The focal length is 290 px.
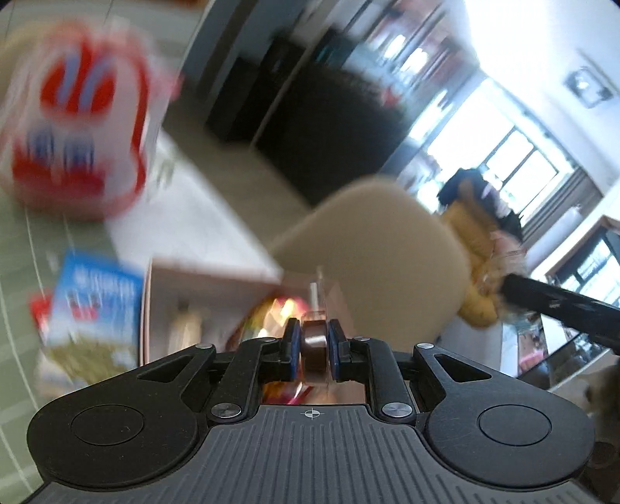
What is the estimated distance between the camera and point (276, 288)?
0.296m

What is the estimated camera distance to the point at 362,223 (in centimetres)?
63.9

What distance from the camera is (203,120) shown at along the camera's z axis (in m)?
2.229

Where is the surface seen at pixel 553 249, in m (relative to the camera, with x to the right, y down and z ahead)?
(3.415, -0.094, 3.020)

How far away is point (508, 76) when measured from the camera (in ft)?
9.180

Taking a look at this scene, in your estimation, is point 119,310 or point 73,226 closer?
point 119,310

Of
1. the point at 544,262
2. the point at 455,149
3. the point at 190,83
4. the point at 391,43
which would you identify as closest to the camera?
the point at 391,43

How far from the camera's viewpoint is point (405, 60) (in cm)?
262.6

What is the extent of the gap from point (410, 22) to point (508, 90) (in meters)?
2.152

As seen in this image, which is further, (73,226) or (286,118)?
(286,118)

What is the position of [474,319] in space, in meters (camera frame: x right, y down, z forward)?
(1.029, 0.400, 1.592)

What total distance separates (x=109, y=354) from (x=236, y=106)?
2.187m

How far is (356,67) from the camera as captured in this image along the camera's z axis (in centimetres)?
184.1

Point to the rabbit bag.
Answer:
[78, 132]

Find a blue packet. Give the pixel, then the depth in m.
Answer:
[97, 295], 0.208 m

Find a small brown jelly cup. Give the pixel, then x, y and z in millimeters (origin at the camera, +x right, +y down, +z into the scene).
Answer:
[314,355], at (2, 42, 119)

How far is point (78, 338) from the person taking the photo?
17.0 cm

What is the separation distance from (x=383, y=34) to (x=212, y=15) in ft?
5.696

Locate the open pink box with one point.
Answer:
(202, 277)

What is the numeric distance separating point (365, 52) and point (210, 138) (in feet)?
4.600

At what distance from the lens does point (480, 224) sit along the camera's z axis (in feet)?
6.203
